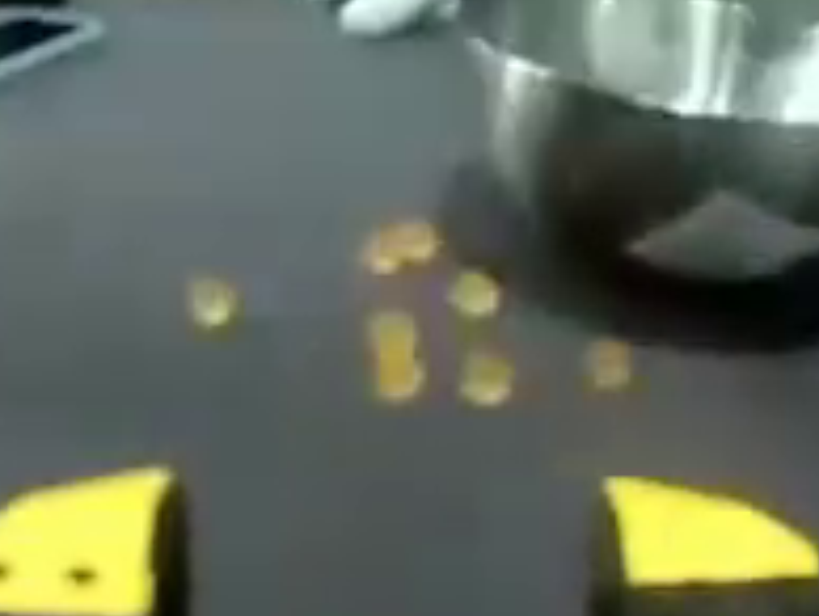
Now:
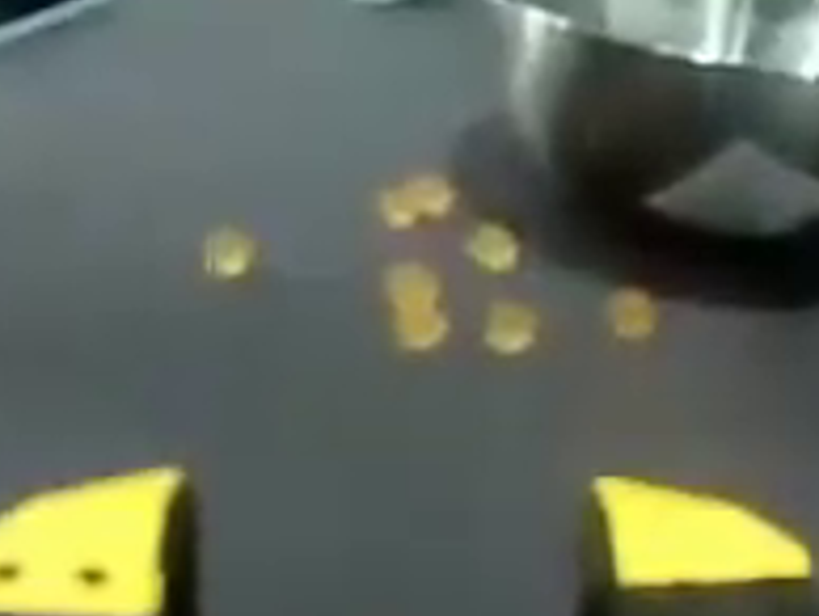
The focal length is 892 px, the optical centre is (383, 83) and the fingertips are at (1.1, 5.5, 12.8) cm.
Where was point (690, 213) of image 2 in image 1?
[672, 260]
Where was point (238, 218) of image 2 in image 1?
[222, 267]
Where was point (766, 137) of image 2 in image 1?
[747, 186]
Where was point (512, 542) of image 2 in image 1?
[504, 575]
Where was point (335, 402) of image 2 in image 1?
[322, 444]
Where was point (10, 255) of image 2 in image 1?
out of view
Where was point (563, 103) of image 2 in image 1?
[545, 150]
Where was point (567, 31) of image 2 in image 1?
[549, 80]
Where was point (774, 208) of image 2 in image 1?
[758, 253]
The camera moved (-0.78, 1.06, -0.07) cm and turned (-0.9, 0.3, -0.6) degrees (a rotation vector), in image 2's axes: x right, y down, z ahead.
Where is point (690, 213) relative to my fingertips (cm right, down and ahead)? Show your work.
In image 1: (672, 260)
Lens distortion: too large to triangulate
Depth by eye ≈ 28.9 cm
Right of the camera ≈ 10.4 cm
Down from the camera ≈ 4.4 cm
Offset = (right, down, depth) − fingertips = (10.4, 4.4, 28.9) − (1.1, 5.5, 12.8) = (9.3, -1.1, 16.1) cm
Between the fingers? no
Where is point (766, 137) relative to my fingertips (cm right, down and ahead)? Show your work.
In image 1: (747, 186)
Lens distortion: too large to triangulate
Depth by eye ≈ 25.6 cm
Right of the camera ≈ 11.8 cm
Down from the camera ≈ 1.7 cm
Offset = (right, down, depth) − fingertips = (11.8, 1.7, 25.6) − (1.1, 5.5, 12.8) = (10.7, -3.8, 12.8) cm
Between the fingers? no
